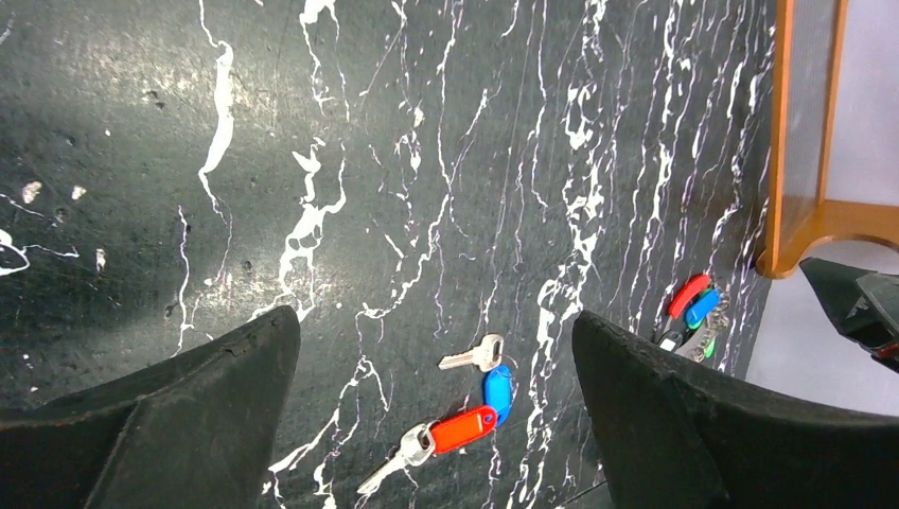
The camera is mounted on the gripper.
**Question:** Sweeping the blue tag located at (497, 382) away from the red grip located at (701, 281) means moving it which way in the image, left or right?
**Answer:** left

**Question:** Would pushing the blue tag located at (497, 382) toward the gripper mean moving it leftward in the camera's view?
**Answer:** yes

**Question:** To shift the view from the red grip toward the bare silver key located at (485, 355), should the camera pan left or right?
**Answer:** left

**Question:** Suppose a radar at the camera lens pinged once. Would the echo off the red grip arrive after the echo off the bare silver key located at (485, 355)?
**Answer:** yes

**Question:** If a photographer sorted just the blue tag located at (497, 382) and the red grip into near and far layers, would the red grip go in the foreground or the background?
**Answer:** the background

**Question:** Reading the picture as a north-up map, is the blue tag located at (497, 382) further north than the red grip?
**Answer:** no

